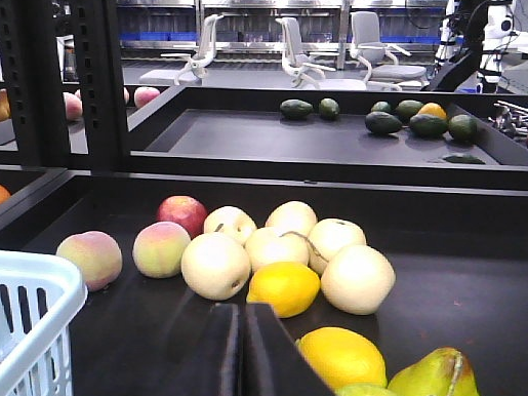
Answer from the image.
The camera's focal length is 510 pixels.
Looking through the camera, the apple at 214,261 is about 60 cm away.
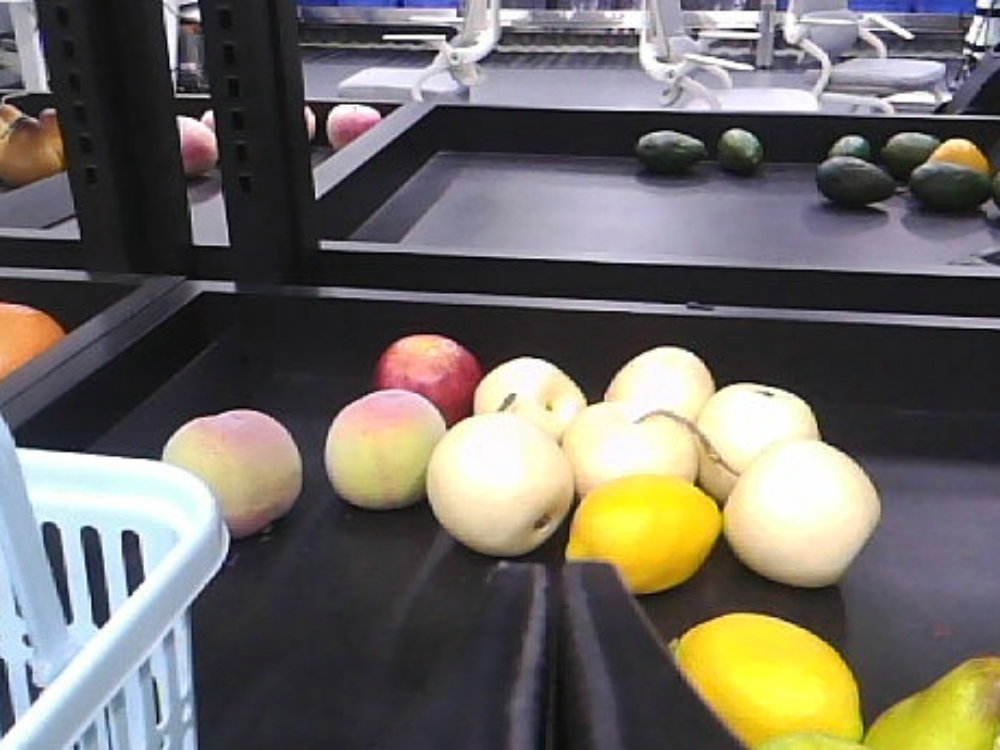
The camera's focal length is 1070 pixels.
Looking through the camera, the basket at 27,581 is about 29 cm away.
